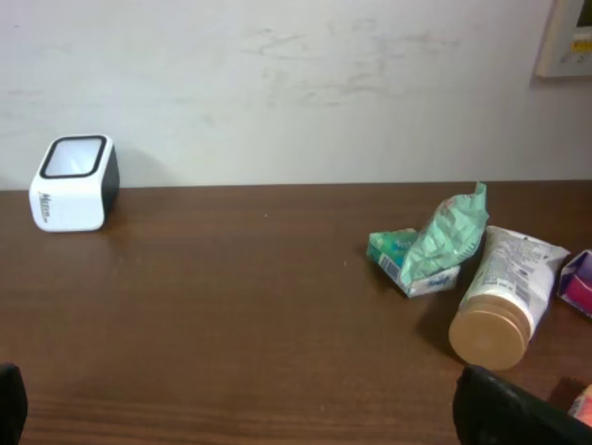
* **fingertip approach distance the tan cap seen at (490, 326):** 17.0 cm.
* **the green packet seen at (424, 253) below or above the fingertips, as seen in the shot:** Above.
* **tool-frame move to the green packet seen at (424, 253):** Right by 16.0 cm, down by 9.3 cm, forward by 24.8 cm.
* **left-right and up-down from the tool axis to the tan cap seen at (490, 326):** Right by 17.9 cm, down by 11.0 cm.
